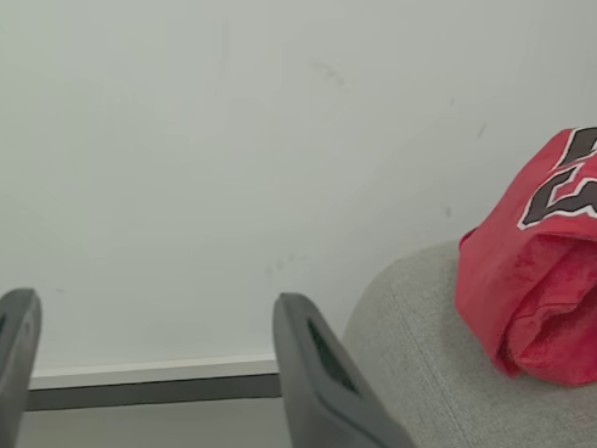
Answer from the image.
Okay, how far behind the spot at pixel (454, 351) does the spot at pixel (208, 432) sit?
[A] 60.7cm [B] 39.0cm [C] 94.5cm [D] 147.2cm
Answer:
B
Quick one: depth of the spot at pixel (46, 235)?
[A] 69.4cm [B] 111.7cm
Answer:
A
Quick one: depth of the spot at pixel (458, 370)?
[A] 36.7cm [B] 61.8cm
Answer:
A
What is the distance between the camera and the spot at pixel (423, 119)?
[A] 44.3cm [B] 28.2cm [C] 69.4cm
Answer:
C
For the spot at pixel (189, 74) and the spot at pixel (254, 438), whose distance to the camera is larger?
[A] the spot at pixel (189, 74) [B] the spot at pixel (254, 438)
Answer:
B
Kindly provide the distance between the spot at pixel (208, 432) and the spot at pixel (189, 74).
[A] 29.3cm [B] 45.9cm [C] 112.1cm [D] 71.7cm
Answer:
B
